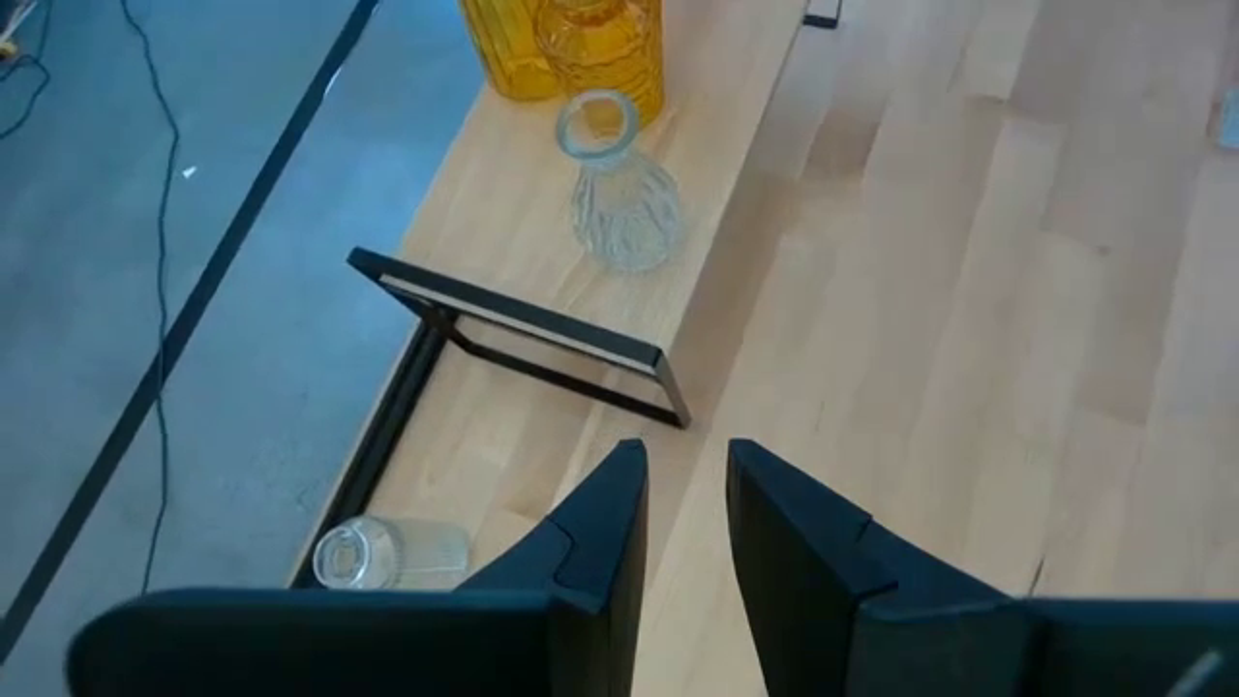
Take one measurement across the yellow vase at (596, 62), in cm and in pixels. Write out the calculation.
Physical span ≈ 6.4 cm
Edges: (550, 62), (661, 62)
Span in the image = 661 − 550 = 111 px
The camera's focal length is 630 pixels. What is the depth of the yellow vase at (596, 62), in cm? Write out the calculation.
Distance from the camera = focal length × physical span ÷ span in the image = 630 × 6.4 ÷ 111 = 36.3 cm
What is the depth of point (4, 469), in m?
1.60
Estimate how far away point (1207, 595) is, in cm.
39.5
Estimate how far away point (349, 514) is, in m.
0.50
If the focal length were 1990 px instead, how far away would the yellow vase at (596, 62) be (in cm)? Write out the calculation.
Distance from the camera = focal length × physical span ÷ span in the image = 1990 × 6.4 ÷ 111 = 114.7 cm
